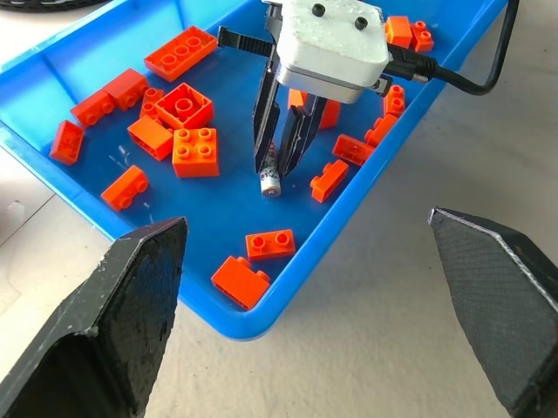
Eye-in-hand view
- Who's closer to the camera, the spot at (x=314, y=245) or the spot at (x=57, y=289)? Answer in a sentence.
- The spot at (x=314, y=245) is nearer the lens.
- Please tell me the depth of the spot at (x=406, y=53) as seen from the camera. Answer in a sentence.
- That's 16.7 centimeters.
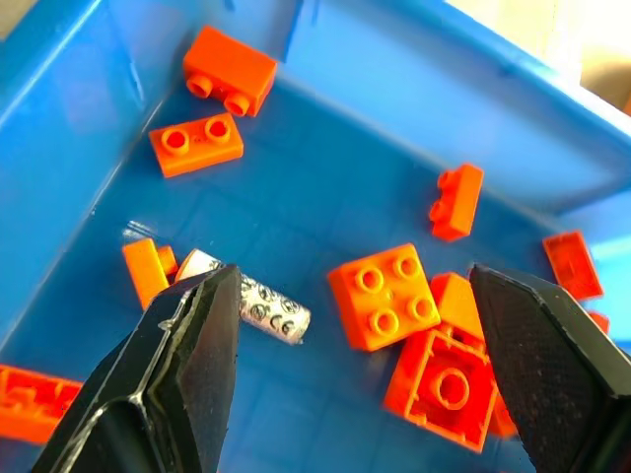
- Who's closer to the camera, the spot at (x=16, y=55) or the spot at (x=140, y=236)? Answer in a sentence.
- The spot at (x=16, y=55) is nearer the lens.
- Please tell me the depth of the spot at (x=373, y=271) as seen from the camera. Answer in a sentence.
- That's 13.8 centimeters.
